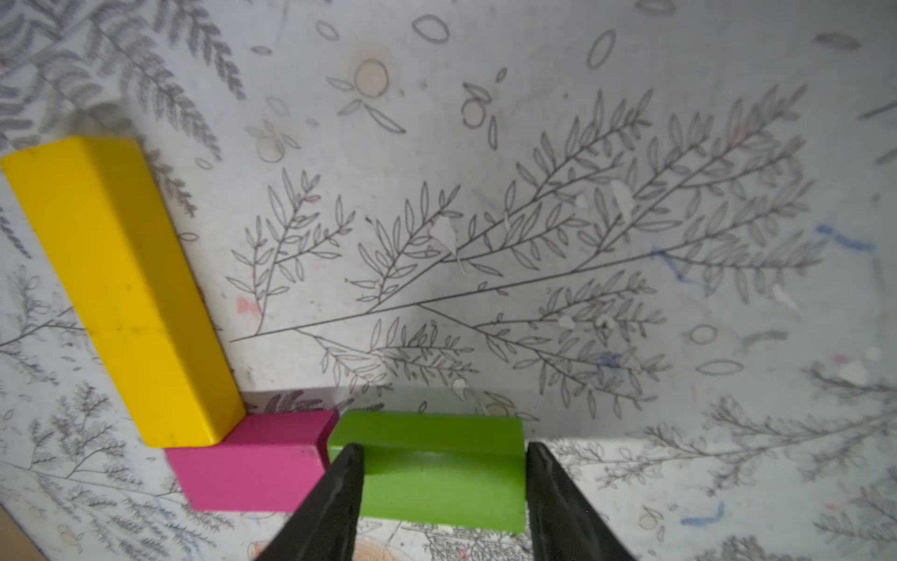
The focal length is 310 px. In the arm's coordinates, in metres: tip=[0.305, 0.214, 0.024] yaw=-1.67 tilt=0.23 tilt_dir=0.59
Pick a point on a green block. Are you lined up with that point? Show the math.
Green block: pixel (444, 464)
Spot straight below the gripper: (446, 459)
Gap right in the image ≈ -0.001 m
Gap up in the image ≈ 0.000 m
Image right, in the arm's axes = (cos(yaw), sin(yaw)) = (cos(-1.67), sin(-1.67)) = (-0.099, -0.995)
Image up, in the arm's axes = (-sin(yaw), cos(yaw)) = (0.995, -0.099)
Move = gap right × image right + gap up × image up = -0.001 × (-0.099, -0.995) + 0.000 × (0.995, -0.099) = (0.000, 0.001) m
Goal = tip + move = (0.305, 0.214) + (0.000, 0.001) = (0.305, 0.215) m
Distance to move = √(0.000² + 0.001²) = 0.001 m
Lined up (within 0.02 m)? 0.001 < 0.02, so yes
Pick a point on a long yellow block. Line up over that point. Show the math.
Long yellow block: pixel (82, 182)
Spot straight below the gripper: (446, 459)
Gap right in the image ≈ -0.095 m
Gap up in the image ≈ 0.074 m
Image right, in the arm's axes = (cos(yaw), sin(yaw)) = (cos(-1.67), sin(-1.67)) = (-0.099, -0.995)
Image up, in the arm's axes = (-sin(yaw), cos(yaw)) = (0.995, -0.099)
Move = gap right × image right + gap up × image up = -0.095 × (-0.099, -0.995) + 0.074 × (0.995, -0.099) = (0.083, 0.087) m
Goal = tip + move = (0.305, 0.214) + (0.083, 0.087) = (0.388, 0.301) m
Distance to move = √(0.083² + 0.087²) = 0.120 m
Lined up before the move (within 0.02 m)? 0.120 ≥ 0.02, so no
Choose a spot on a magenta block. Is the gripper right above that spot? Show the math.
Magenta block: pixel (259, 472)
Spot straight below the gripper: (446, 459)
Gap right in the image ≈ -0.063 m
Gap up in the image ≈ -0.012 m
Image right, in the arm's axes = (cos(yaw), sin(yaw)) = (cos(-1.67), sin(-1.67)) = (-0.099, -0.995)
Image up, in the arm's axes = (-sin(yaw), cos(yaw)) = (0.995, -0.099)
Move = gap right × image right + gap up × image up = -0.063 × (-0.099, -0.995) + (-0.012) × (0.995, -0.099) = (-0.006, 0.064) m
Goal = tip + move = (0.305, 0.214) + (-0.006, 0.064) = (0.299, 0.278) m
Distance to move = √((-0.006)² + 0.064²) = 0.064 m
Lined up (within 0.02 m)? 0.064 ≥ 0.02, so no
